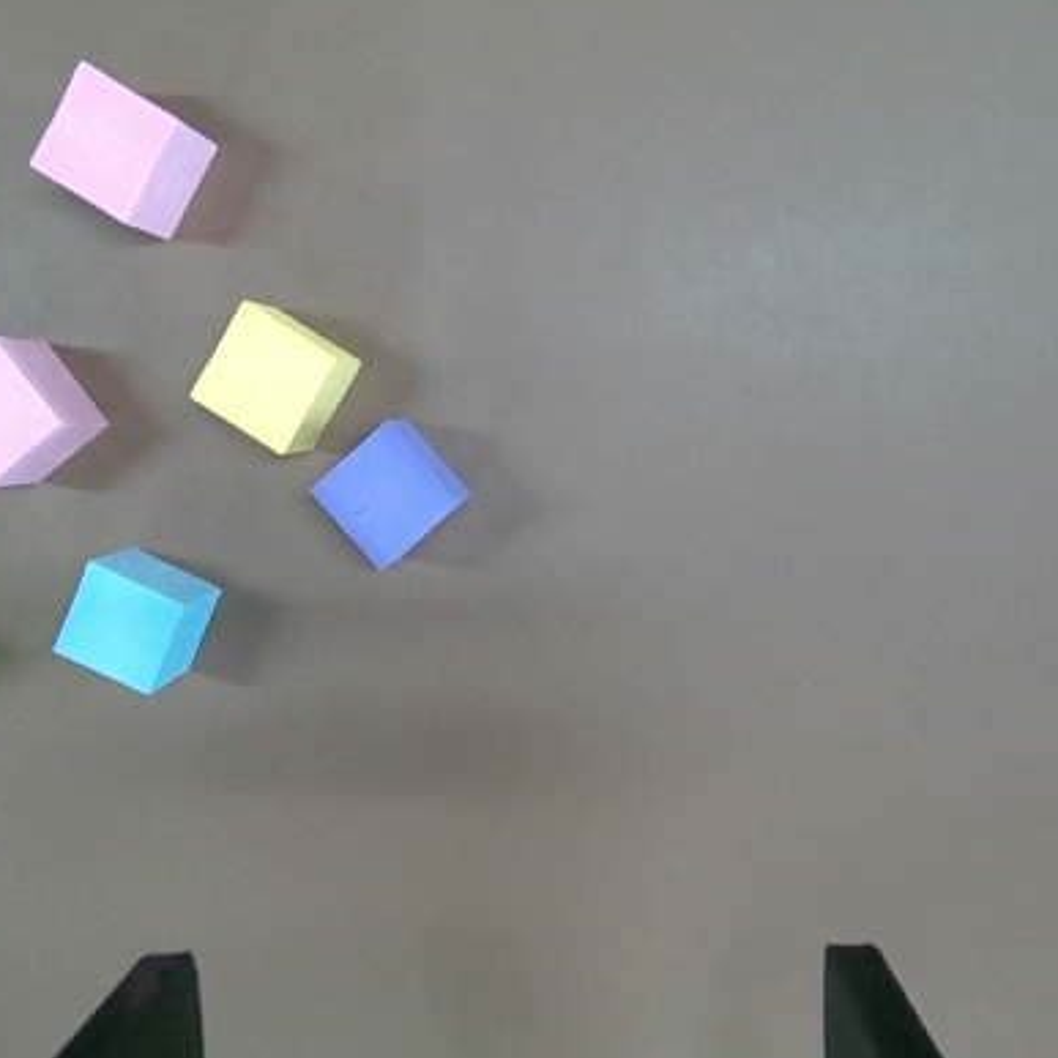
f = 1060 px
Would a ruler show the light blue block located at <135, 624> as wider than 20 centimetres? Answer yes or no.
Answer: No
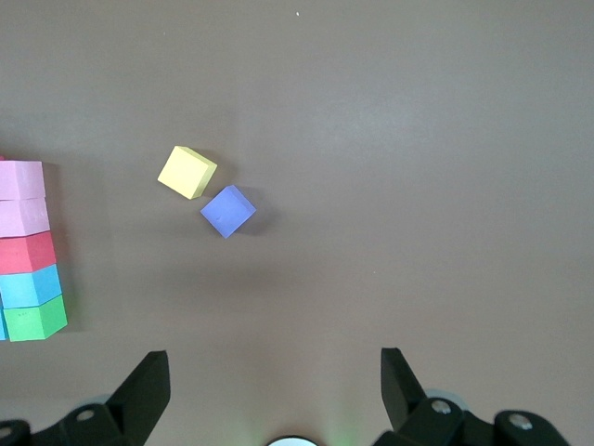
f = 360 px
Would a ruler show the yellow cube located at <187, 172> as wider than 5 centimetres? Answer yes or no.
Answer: Yes
